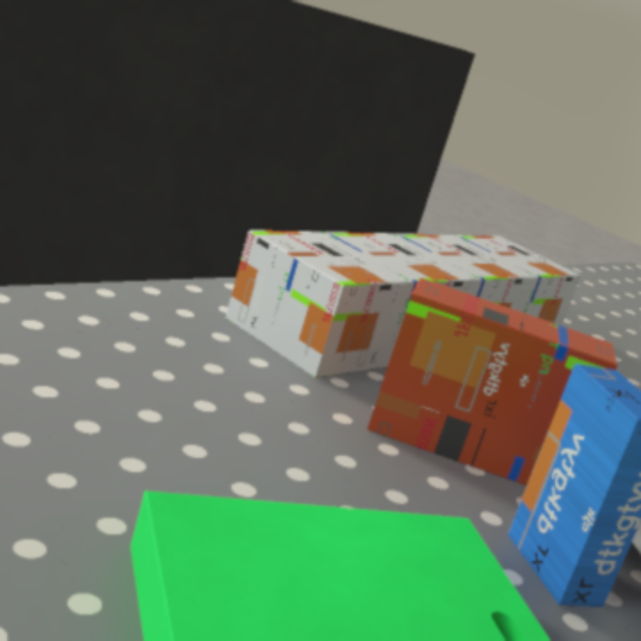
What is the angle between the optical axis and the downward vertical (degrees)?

71

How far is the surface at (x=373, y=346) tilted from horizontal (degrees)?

90

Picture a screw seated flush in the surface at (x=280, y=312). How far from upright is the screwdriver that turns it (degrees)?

90

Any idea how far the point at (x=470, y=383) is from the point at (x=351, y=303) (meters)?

0.08

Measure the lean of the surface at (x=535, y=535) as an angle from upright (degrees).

0

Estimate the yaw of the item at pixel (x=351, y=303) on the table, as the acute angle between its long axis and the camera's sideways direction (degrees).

45

